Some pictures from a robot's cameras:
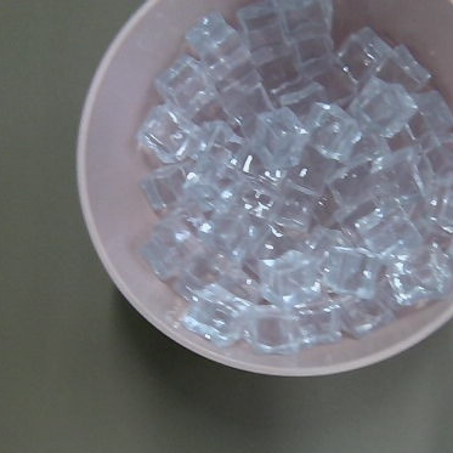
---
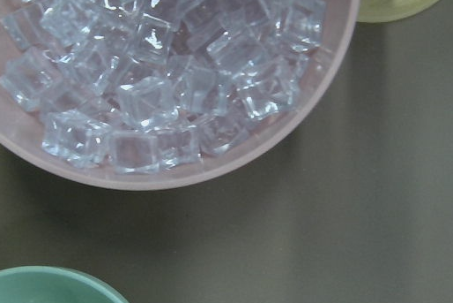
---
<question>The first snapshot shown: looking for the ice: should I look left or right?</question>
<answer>right</answer>
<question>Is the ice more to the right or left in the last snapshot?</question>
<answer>left</answer>
